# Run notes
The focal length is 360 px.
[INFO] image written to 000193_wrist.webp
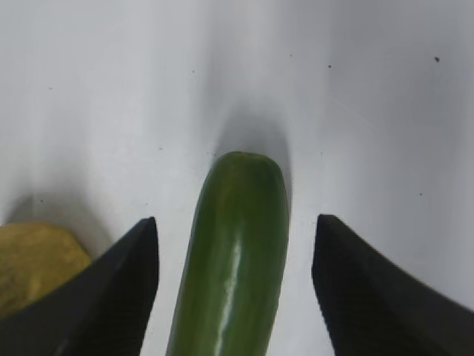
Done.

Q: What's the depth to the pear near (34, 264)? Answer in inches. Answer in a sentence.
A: That's 6.2 in.
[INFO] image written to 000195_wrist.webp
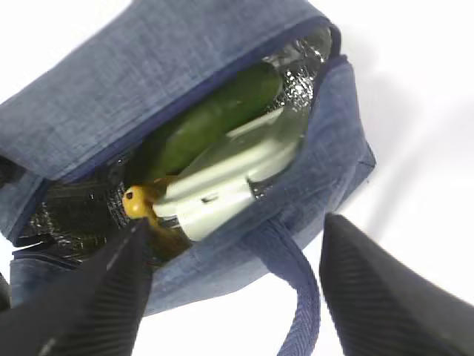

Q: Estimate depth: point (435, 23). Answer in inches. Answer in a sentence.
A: The camera is 12.6 in from point (435, 23).
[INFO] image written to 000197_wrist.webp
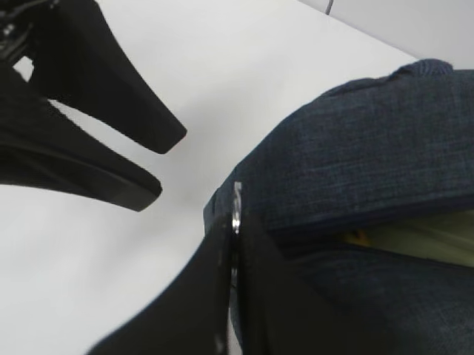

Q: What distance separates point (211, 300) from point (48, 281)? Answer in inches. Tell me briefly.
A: Close to 11.4 in.
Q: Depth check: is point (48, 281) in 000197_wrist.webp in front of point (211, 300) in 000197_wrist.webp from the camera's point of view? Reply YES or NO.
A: NO.
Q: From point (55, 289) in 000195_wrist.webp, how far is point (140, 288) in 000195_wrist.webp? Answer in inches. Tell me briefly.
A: Somewhere around 1.3 in.
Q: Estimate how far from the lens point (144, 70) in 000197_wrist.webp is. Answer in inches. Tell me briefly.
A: Roughly 18.7 in.
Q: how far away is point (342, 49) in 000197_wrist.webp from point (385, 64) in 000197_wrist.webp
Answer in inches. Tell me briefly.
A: About 2.5 in, straight-line.
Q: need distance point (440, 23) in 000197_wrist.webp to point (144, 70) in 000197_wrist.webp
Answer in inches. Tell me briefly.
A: Roughly 15.8 in.
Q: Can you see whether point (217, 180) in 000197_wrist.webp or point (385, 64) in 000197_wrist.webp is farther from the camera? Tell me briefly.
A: Looks like point (385, 64) in 000197_wrist.webp.
